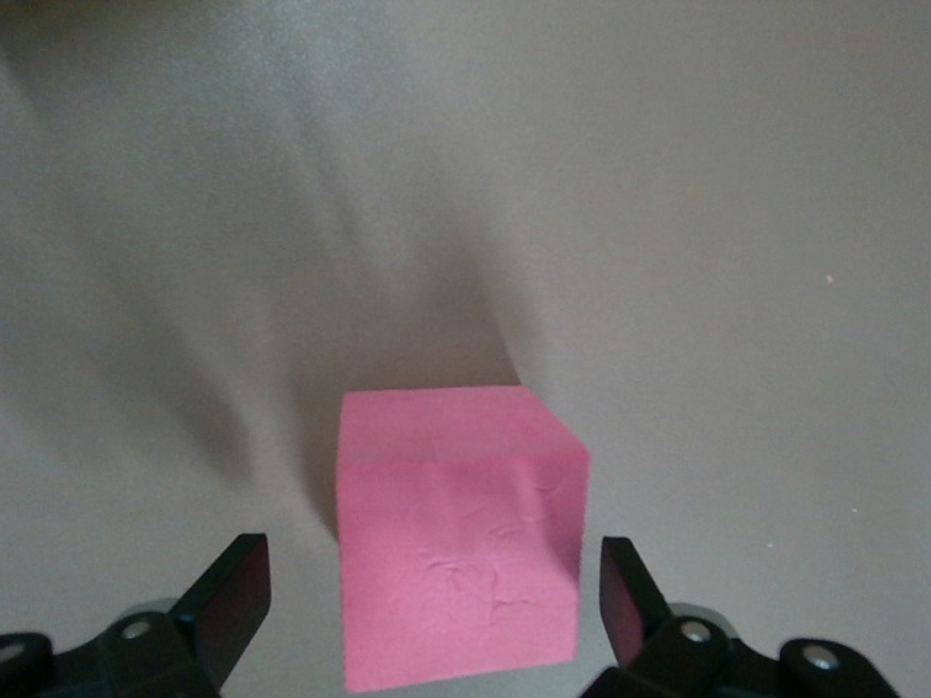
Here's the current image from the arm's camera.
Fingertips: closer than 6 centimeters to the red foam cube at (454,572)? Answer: yes
